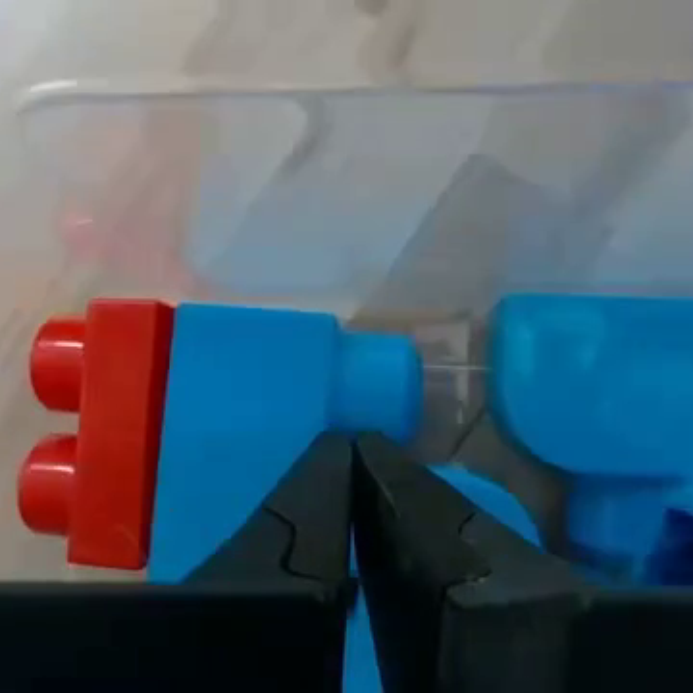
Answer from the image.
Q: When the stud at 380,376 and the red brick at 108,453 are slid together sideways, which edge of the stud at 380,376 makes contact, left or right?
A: left
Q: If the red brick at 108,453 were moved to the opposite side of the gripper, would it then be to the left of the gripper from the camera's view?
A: no
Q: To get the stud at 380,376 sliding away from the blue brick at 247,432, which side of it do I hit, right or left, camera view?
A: left
